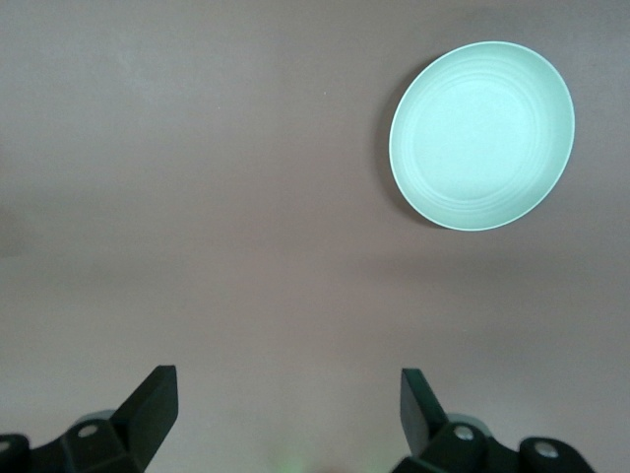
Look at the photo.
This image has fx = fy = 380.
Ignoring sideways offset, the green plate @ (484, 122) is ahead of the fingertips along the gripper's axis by 32.7 cm.
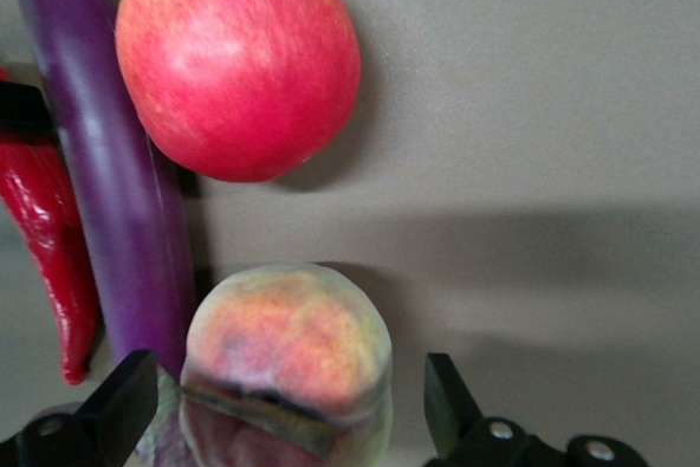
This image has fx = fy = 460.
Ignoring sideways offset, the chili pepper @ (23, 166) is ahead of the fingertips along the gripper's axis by 4.1 cm.
